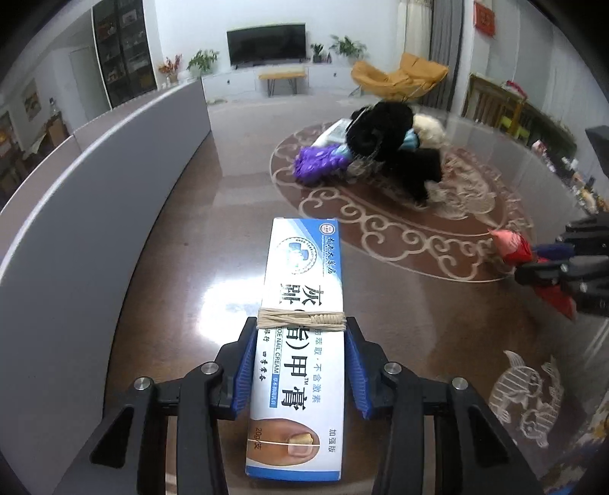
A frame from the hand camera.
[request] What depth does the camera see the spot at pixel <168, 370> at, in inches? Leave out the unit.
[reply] 4.8
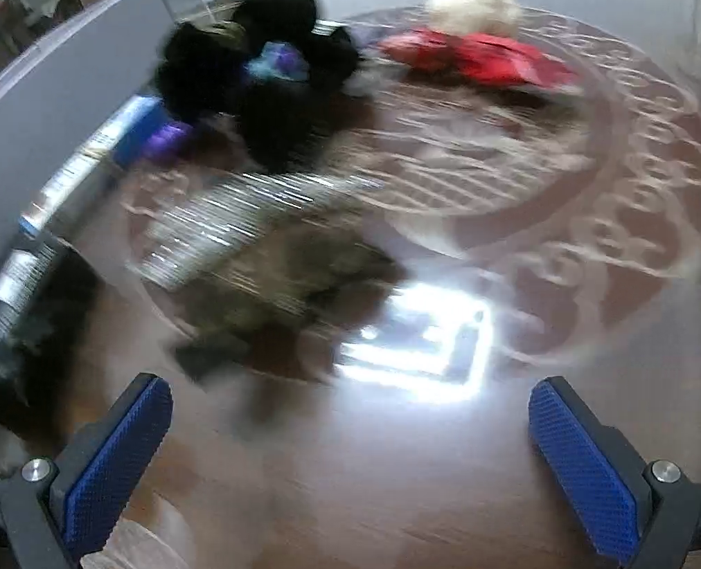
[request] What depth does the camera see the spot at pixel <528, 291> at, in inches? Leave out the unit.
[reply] 5.4
